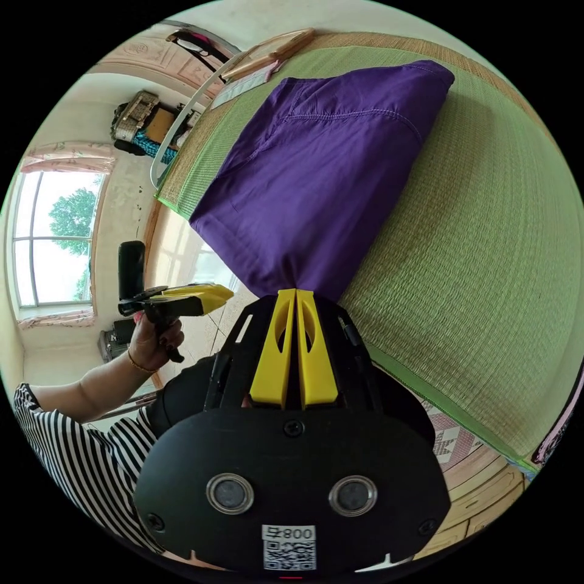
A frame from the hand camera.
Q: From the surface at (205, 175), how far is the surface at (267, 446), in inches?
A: Around 20.6 in.
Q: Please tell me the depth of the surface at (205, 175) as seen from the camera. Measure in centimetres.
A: Around 34.3 cm.
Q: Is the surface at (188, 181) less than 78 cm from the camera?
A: Yes.
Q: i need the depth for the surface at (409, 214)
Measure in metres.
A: Around 0.150 m.
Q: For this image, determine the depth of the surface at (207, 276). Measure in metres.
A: Around 1.239 m.
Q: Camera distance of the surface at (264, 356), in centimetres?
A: Around 7.4 cm.
